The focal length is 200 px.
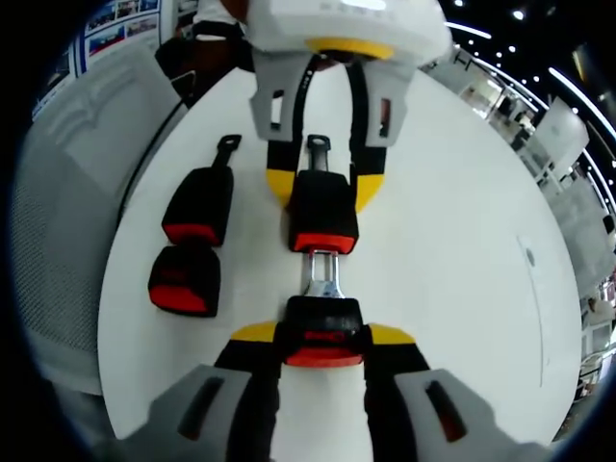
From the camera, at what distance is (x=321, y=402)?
0.109 m

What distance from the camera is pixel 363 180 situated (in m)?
0.143

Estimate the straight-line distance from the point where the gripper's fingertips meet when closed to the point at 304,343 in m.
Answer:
0.020

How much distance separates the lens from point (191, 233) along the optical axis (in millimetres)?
133

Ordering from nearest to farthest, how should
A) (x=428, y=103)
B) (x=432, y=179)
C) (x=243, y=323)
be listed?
(x=243, y=323) → (x=432, y=179) → (x=428, y=103)

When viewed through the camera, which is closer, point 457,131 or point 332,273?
point 332,273

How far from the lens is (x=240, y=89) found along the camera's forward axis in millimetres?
319

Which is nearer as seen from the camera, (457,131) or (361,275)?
(361,275)

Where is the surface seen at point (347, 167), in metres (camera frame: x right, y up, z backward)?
(0.039, 0.078, -0.222)

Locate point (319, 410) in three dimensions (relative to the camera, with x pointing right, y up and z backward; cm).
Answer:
(0.4, -12.3, -10.5)

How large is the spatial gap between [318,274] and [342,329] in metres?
0.052

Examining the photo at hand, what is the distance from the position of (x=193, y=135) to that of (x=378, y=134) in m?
0.250

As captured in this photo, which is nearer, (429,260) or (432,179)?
(429,260)

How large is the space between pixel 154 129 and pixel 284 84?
10.53 inches

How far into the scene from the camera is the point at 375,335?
3.54 inches

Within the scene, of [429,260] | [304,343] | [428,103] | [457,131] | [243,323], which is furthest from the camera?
[428,103]

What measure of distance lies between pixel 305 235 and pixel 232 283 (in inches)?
2.62

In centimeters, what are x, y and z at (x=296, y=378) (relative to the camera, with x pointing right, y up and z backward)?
(-1.2, -9.9, -11.6)

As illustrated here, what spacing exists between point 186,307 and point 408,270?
7.06 inches

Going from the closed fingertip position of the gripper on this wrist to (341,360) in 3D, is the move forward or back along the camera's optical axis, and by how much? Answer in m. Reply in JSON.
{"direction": "back", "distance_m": 0.019}

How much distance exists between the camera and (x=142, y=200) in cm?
16.5

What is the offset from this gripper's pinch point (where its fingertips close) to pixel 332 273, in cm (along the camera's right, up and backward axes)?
(1.0, 3.3, -2.8)

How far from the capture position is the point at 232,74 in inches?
14.81

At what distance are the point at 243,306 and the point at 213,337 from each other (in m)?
0.034

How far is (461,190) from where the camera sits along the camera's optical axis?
0.247 metres

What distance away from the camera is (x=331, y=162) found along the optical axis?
8.77 inches

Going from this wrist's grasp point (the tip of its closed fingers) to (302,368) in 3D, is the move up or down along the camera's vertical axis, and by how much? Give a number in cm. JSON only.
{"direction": "down", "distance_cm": 3.0}
